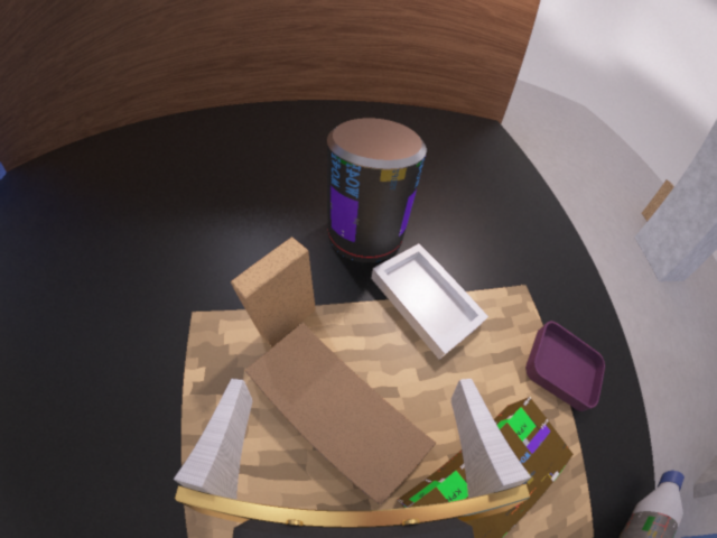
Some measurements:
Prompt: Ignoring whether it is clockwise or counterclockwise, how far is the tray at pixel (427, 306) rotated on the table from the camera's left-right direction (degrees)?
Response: 55

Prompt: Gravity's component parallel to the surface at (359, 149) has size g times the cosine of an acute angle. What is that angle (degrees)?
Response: 89

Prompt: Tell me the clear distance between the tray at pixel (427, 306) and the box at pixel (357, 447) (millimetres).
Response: 57

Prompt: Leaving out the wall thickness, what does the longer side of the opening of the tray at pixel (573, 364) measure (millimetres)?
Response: 82

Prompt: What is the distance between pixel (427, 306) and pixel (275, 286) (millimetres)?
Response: 129

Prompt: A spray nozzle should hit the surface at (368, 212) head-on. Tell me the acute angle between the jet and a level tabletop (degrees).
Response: 0

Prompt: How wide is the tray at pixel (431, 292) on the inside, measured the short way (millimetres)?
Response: 41

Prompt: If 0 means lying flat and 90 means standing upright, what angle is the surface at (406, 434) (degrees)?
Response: 0

